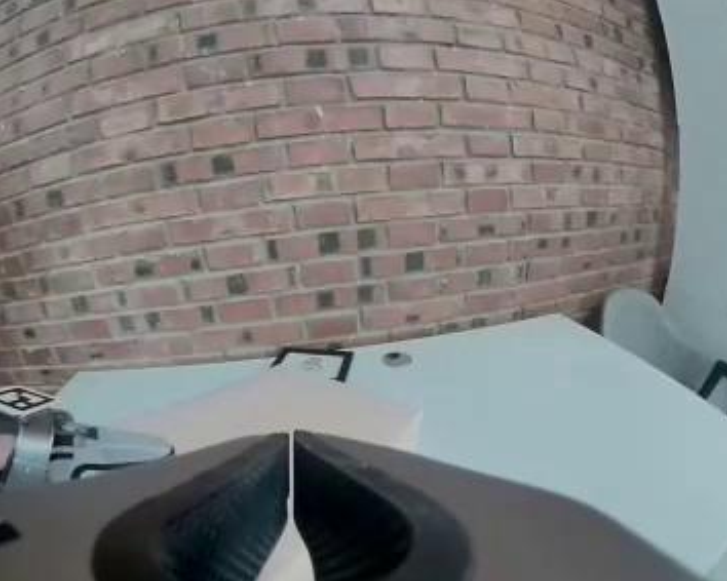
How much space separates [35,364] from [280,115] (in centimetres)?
83.5

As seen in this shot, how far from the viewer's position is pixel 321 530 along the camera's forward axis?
0.279 feet

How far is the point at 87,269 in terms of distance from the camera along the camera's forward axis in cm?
47.9

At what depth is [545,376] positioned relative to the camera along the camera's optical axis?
1.816 feet

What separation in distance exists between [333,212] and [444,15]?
0.486 m

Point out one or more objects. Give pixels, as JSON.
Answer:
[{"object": "board", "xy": [323, 405]}]

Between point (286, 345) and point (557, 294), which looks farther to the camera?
point (557, 294)

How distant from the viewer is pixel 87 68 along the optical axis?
362 millimetres

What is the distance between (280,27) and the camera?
1.493 feet

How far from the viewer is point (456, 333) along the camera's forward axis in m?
0.723

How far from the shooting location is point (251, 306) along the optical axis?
60.4 cm

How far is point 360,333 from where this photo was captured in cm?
69.0

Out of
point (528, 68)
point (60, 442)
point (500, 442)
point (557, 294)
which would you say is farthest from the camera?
point (557, 294)

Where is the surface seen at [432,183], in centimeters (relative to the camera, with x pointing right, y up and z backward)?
(14.6, 21.7, -62.9)

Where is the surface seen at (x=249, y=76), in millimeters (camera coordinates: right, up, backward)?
(-191, 394, -470)

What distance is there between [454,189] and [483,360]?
351 mm

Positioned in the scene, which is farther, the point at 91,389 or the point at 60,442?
the point at 91,389

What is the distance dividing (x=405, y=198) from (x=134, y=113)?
557 millimetres
